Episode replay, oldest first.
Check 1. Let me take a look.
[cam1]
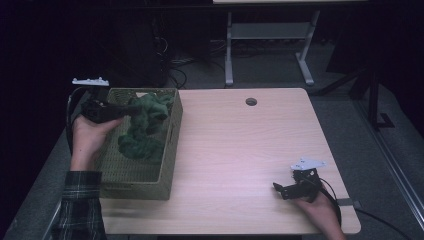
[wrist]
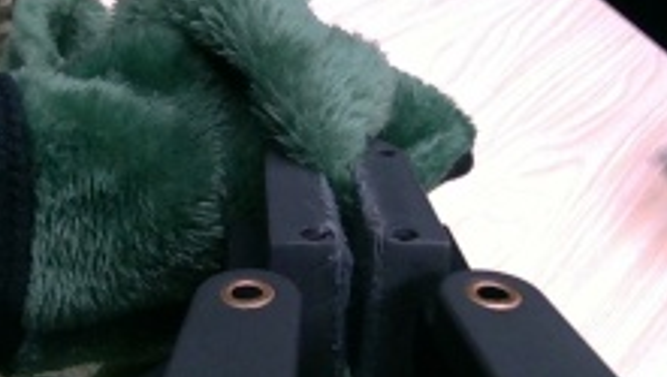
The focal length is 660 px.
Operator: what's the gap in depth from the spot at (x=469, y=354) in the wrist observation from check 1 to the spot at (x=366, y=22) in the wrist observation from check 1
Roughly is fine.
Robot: 45 cm
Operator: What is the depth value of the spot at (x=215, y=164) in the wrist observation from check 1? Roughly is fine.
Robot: 10 cm
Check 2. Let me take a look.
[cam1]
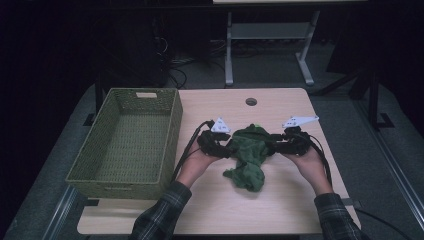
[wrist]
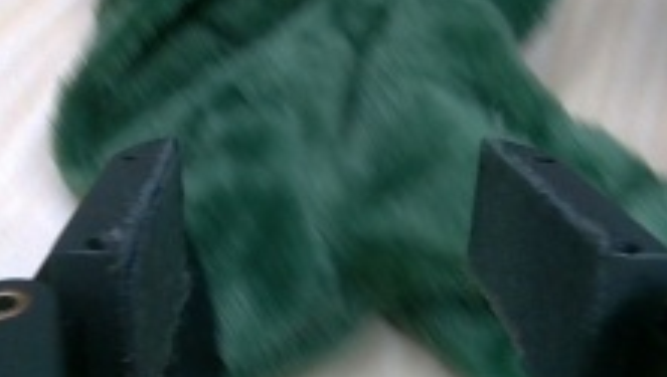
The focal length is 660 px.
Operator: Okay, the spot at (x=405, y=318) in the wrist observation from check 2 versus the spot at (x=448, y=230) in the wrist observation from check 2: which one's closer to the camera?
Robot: The spot at (x=448, y=230) in the wrist observation from check 2
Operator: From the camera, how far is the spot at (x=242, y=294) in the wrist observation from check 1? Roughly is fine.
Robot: 7 cm
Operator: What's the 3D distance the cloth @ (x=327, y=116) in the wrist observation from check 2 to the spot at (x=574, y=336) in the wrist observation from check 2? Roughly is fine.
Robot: 10 cm
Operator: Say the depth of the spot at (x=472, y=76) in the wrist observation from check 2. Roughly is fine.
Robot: 17 cm
